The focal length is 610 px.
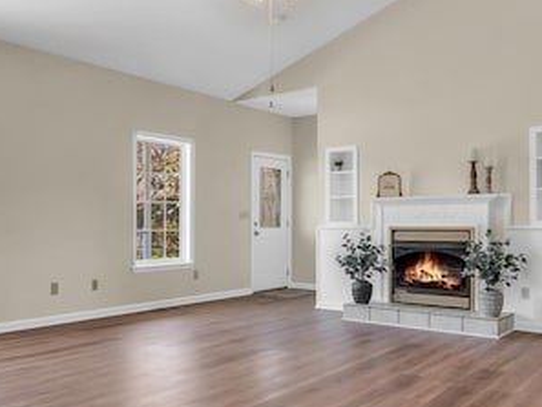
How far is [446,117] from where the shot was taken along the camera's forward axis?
6333 millimetres

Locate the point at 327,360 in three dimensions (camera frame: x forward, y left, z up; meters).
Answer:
(4.56, -0.41, -1.17)

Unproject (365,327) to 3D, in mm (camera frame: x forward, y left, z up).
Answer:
(5954, -904, -1204)

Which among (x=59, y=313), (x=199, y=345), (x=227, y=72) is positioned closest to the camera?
(x=199, y=345)

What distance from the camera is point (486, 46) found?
6095 mm

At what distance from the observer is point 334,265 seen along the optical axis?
7023 mm

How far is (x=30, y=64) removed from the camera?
5753 millimetres

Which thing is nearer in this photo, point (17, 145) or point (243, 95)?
point (17, 145)

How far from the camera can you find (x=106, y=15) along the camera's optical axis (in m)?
5.41

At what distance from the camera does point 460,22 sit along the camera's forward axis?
20.4ft

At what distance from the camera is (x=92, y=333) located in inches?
216

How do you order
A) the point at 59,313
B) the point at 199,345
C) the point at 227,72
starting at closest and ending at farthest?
the point at 199,345 → the point at 59,313 → the point at 227,72

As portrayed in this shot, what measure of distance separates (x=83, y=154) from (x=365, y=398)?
157 inches

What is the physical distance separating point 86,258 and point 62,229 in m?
0.43

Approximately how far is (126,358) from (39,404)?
116cm

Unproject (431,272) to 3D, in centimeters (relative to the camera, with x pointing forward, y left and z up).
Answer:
(626, -160, -70)

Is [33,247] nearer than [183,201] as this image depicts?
Yes

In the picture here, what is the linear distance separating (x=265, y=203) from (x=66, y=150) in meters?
3.49

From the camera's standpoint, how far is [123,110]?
6.67m

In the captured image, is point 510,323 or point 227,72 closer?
point 510,323

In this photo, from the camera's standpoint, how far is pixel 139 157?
23.0 ft

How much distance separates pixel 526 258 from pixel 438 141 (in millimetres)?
1417

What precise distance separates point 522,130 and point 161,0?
11.7 ft
